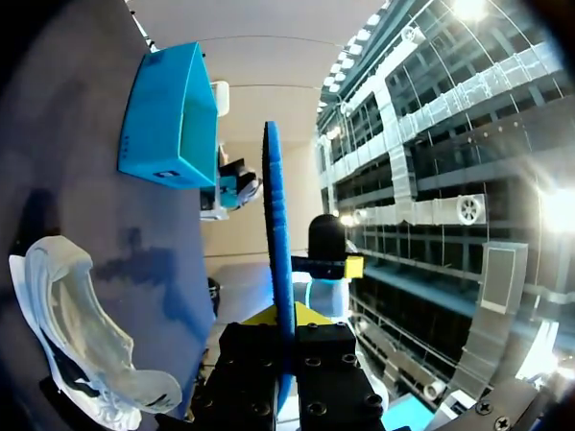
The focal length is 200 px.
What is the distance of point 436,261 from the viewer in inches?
133.32

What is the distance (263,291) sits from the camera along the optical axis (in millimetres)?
2197

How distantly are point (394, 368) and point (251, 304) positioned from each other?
5.05 metres

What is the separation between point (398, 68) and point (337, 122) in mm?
2932

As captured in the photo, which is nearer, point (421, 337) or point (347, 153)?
point (421, 337)

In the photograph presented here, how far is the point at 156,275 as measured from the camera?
1.401 feet

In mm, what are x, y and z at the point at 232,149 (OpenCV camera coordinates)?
(-728, -889, 2549)

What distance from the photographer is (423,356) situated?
10.290 ft

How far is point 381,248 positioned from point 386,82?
440.3 cm

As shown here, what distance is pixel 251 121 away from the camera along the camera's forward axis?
242.7 cm

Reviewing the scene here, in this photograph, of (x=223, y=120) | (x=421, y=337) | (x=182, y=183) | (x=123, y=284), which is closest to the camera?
(x=123, y=284)

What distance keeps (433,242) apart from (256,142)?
12.948 feet

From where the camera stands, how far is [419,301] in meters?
3.71

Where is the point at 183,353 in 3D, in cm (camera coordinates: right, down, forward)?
(-32.5, 42.3, 46.1)

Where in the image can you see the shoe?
(80, 337)

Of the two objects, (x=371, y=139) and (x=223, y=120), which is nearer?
(x=223, y=120)

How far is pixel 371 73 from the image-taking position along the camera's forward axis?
168.19 inches

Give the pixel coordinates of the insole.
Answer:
[276, 249]

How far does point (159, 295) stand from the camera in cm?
41.9
